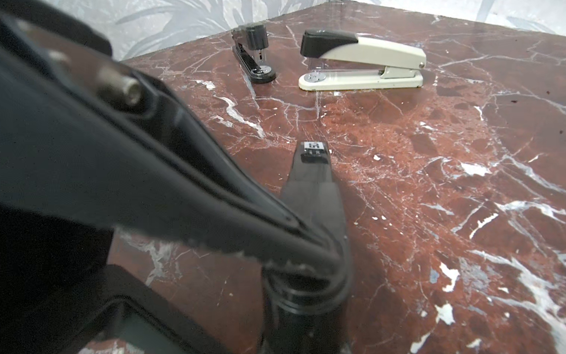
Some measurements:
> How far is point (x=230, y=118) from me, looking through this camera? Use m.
around 0.303m
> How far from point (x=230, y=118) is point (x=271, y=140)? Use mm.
around 70mm
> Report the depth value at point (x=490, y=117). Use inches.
around 9.6in
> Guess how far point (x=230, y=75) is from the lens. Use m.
around 0.393m
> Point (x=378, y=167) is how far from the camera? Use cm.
around 21.4cm
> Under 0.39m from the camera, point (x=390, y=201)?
yep
